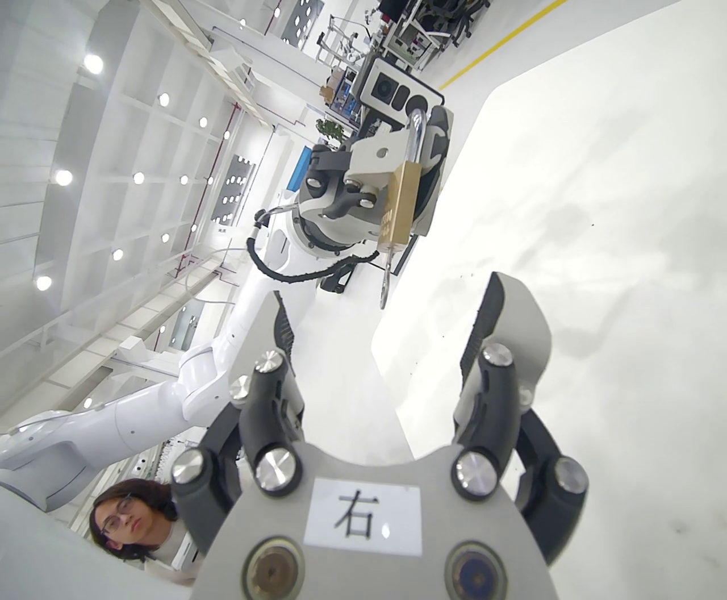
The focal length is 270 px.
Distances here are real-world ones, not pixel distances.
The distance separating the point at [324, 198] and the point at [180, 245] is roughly 263.7 in.
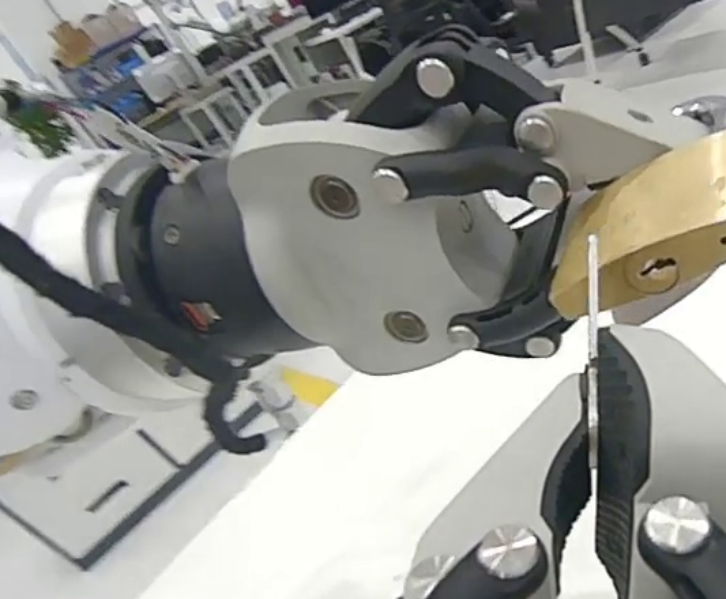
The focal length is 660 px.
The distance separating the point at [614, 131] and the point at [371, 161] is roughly 2.3 in.
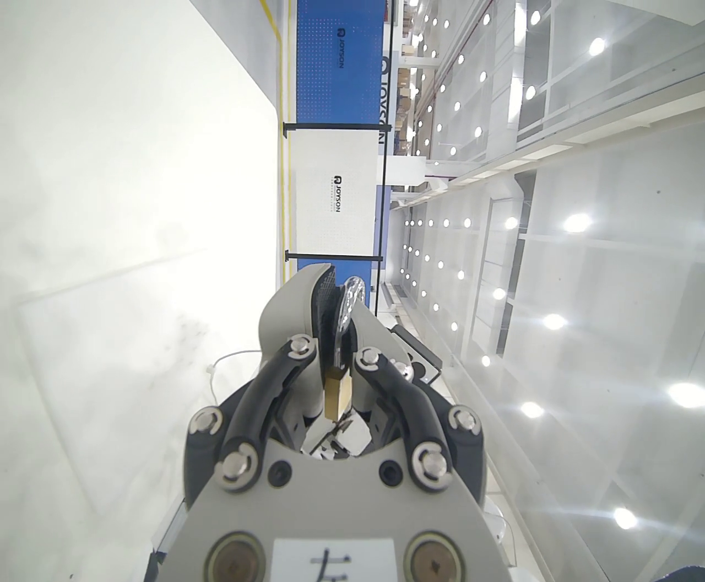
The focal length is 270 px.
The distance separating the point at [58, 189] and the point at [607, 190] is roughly 312.9 in.
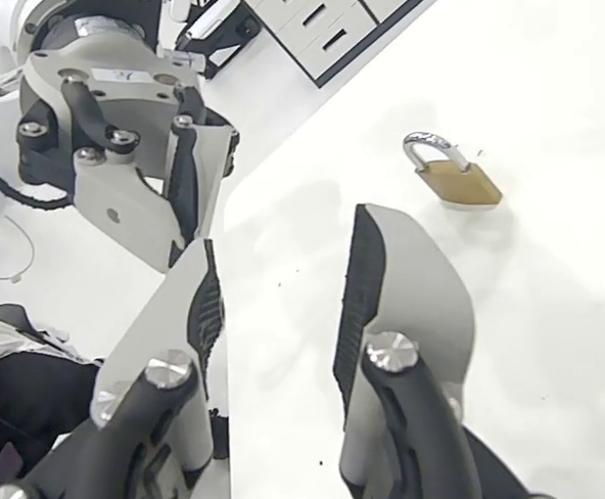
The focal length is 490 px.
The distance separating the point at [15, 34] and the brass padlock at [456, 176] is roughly 10.4 in.
